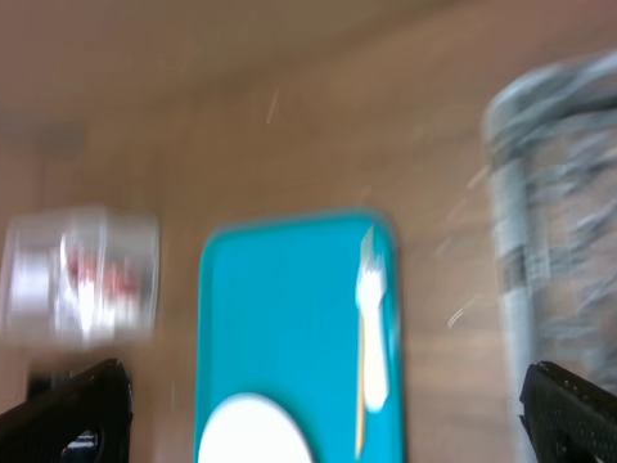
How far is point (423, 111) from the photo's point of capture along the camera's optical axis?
0.476 meters

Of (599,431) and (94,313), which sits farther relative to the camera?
(94,313)

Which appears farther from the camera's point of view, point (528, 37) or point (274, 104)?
point (274, 104)

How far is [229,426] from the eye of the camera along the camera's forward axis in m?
0.562

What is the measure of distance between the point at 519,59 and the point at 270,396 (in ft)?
1.598

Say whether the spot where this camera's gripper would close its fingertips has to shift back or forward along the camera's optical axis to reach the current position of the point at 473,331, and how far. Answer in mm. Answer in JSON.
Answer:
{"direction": "forward", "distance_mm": 314}

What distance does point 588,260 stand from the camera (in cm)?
35.7

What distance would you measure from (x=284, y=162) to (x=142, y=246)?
0.279 meters

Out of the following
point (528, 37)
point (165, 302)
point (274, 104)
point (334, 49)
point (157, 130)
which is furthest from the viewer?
point (157, 130)

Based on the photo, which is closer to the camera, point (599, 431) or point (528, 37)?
point (599, 431)

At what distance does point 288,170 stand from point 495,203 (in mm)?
278

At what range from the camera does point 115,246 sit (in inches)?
25.32

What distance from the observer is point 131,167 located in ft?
2.629

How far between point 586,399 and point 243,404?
53.9cm

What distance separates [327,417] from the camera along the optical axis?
1.589 feet

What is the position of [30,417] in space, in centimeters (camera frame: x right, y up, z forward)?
(-4.4, -2.9, 6.7)

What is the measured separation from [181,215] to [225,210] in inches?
3.99

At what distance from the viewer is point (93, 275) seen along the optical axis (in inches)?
27.44

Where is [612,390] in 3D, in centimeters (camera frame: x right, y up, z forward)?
(25.2, -13.2, 33.2)

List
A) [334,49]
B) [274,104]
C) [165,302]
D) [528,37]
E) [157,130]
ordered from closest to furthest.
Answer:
1. [528,37]
2. [334,49]
3. [274,104]
4. [165,302]
5. [157,130]

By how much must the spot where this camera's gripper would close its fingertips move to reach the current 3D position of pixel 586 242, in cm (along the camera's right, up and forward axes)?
(24.5, 2.5, 26.5)

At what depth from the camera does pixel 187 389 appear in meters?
0.627

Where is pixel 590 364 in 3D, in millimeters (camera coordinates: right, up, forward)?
(241, -114, 343)

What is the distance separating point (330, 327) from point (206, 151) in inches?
14.23

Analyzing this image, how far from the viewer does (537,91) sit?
12.58 inches

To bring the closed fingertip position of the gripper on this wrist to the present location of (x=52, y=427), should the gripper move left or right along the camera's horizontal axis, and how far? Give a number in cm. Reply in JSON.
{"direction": "left", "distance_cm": 4.6}

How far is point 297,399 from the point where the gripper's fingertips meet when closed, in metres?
0.451
